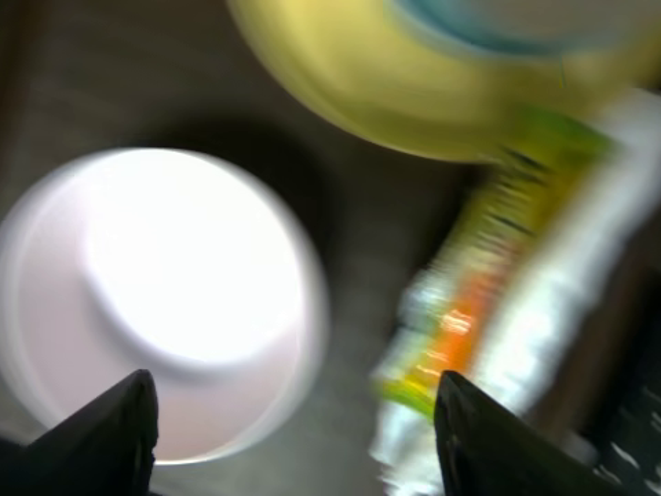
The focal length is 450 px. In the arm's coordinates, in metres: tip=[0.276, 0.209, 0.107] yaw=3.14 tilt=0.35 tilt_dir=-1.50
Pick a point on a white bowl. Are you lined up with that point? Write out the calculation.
White bowl: at (159, 303)
Going straight down, the gripper lands at: (298, 302)
Gap right in the image ~ -0.065 m
Gap up in the image ~ -0.002 m
Image right, in the arm's axes = (cos(yaw), sin(yaw)) = (cos(3.14), sin(3.14)) = (-1.000, 0.002)
Image up, in the arm's axes = (-sin(yaw), cos(yaw)) = (-0.002, -1.000)
Move = gap right * image right + gap up * image up = -0.065 * (-1.000, 0.002) + (-0.002) * (-0.002, -1.000) = (0.065, 0.002) m
New position = tip + move = (0.276, 0.209) + (0.065, 0.002) = (0.341, 0.211) m
Distance to move = sqrt(0.065**2 + 0.002**2) = 0.065 m
Lined up (within 0.02 m)? 0.065 >= 0.02, so no
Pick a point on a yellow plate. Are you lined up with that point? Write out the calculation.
Yellow plate: at (433, 95)
Going straight down, the gripper lands at: (298, 302)
Gap right in the image ~ 0.057 m
Gap up in the image ~ 0.090 m
Image right, in the arm's axes = (cos(yaw), sin(yaw)) = (cos(3.14), sin(3.14)) = (-1.000, 0.002)
Image up, in the arm's axes = (-sin(yaw), cos(yaw)) = (-0.002, -1.000)
Move = gap right * image right + gap up * image up = 0.057 * (-1.000, 0.002) + 0.090 * (-0.002, -1.000) = (-0.057, -0.090) m
New position = tip + move = (0.276, 0.209) + (-0.057, -0.090) = (0.219, 0.119) m
Distance to move = sqrt((-0.057)**2 + (-0.090)**2) = 0.107 m
Lined up (within 0.02 m)? 0.107 >= 0.02, so no
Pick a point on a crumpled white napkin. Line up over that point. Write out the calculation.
Crumpled white napkin: at (583, 276)
Going straight down, the gripper lands at: (298, 302)
Gap right in the image ~ 0.120 m
Gap up in the image ~ 0.014 m
Image right, in the arm's axes = (cos(yaw), sin(yaw)) = (cos(3.14), sin(3.14)) = (-1.000, 0.002)
Image up, in the arm's axes = (-sin(yaw), cos(yaw)) = (-0.002, -1.000)
Move = gap right * image right + gap up * image up = 0.120 * (-1.000, 0.002) + 0.014 * (-0.002, -1.000) = (-0.120, -0.014) m
New position = tip + move = (0.276, 0.209) + (-0.120, -0.014) = (0.156, 0.195) m
Distance to move = sqrt((-0.120)**2 + (-0.014)**2) = 0.121 m
Already lined up (within 0.02 m)? 0.121 >= 0.02, so no
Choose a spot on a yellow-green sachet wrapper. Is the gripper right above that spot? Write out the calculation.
Yellow-green sachet wrapper: at (488, 262)
Going straight down, the gripper lands at: (298, 302)
Gap right in the image ~ 0.077 m
Gap up in the image ~ 0.021 m
Image right, in the arm's axes = (cos(yaw), sin(yaw)) = (cos(3.14), sin(3.14)) = (-1.000, 0.002)
Image up, in the arm's axes = (-sin(yaw), cos(yaw)) = (-0.002, -1.000)
Move = gap right * image right + gap up * image up = 0.077 * (-1.000, 0.002) + 0.021 * (-0.002, -1.000) = (-0.077, -0.021) m
New position = tip + move = (0.276, 0.209) + (-0.077, -0.021) = (0.199, 0.188) m
Distance to move = sqrt((-0.077)**2 + (-0.021)**2) = 0.080 m
Lined up (within 0.02 m)? 0.080 >= 0.02, so no
